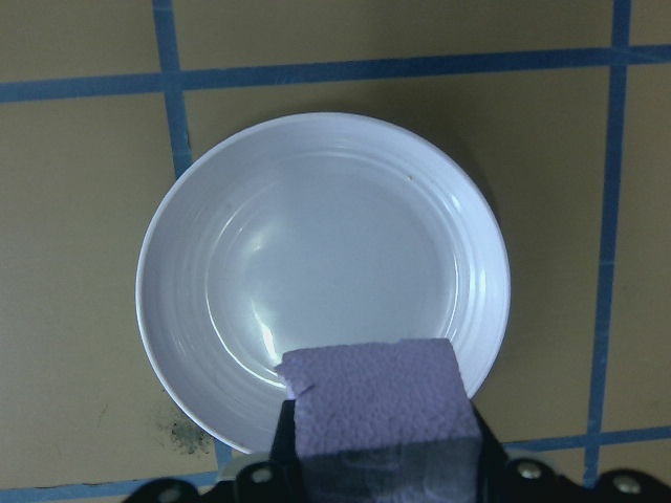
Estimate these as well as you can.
In camera coordinates, the lavender plate at (315, 252) has a depth of 27.5cm.
In camera coordinates, the purple block at (377, 403) has a depth of 14.3cm.
In camera coordinates, the surface at (642, 137) has a depth of 27.5cm.
In camera coordinates, the surface at (179, 372) has a depth of 26.8cm.
